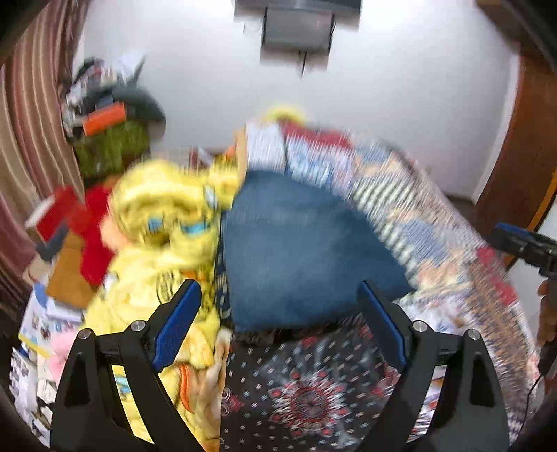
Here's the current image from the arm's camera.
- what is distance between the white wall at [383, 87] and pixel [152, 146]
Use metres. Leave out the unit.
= 1.766
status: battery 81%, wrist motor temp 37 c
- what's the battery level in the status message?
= 81%
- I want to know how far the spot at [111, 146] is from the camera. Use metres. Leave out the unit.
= 0.912
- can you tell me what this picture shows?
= a gripper's view of a bedroom, with a dark blue cloth lying on a bed covered in patterned fabrics, a yellow cartoon-print blanket and a pile of stuff on the left, and a pale wall behind.
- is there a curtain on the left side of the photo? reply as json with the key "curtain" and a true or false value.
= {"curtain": true}
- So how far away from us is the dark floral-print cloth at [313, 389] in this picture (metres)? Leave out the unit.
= 0.211
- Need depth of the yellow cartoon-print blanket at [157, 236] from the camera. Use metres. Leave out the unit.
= 0.346
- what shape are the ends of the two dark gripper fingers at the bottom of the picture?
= rounded
